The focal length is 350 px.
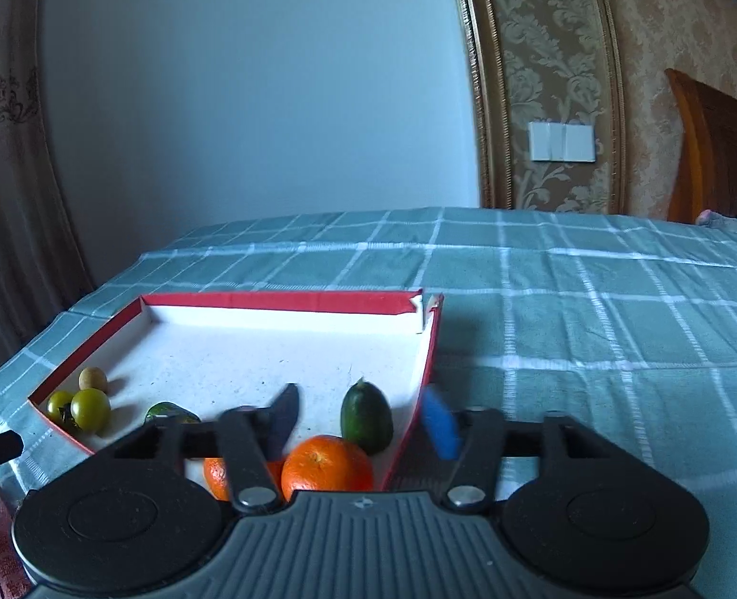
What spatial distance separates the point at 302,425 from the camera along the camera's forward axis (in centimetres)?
21.3

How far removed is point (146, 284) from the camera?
0.481 meters

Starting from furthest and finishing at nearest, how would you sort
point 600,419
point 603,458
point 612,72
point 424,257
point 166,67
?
point 166,67 → point 612,72 → point 424,257 → point 600,419 → point 603,458

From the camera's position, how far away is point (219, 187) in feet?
2.742

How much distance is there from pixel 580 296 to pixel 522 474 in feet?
0.701

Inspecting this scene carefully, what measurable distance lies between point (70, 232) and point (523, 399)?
128.0cm

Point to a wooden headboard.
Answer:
(704, 146)

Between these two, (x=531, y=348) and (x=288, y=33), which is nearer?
(x=531, y=348)

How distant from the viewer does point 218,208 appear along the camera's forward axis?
86.3 cm

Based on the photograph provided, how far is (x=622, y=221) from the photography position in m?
0.458

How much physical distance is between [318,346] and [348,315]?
1.38 inches

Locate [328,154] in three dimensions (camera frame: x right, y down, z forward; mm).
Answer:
(-94, -344, 793)

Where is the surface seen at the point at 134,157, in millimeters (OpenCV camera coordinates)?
(-657, -405, 789)

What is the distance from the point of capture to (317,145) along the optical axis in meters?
0.783

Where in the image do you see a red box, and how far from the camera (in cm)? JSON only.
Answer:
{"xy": [280, 301], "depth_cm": 30.5}

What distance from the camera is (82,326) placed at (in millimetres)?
385

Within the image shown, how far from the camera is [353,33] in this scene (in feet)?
2.133

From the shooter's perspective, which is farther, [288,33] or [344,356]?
[288,33]

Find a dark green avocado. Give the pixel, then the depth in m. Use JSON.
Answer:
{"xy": [366, 416], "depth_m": 0.178}

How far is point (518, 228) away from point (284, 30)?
69.4 centimetres
